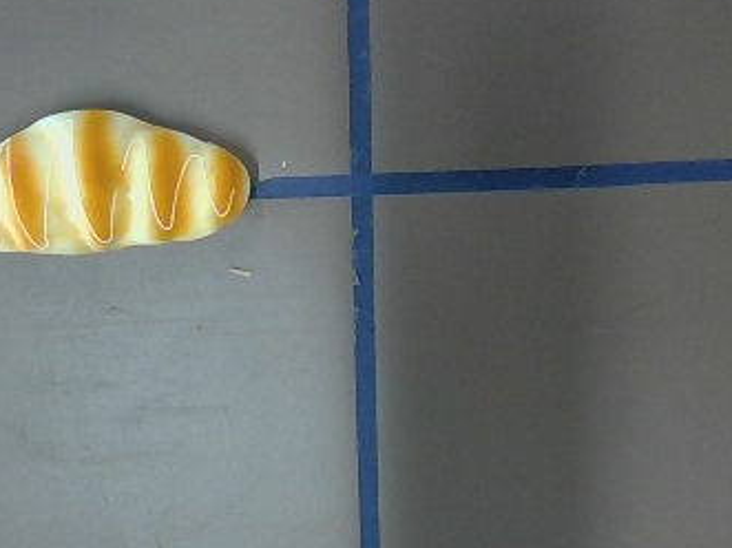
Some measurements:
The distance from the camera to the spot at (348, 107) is 0.469 m.
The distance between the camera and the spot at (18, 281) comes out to 0.480 m.
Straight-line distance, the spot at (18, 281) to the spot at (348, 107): 0.173 m.
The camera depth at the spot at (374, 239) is 0.480 m.
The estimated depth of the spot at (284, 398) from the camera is 0.493 m.
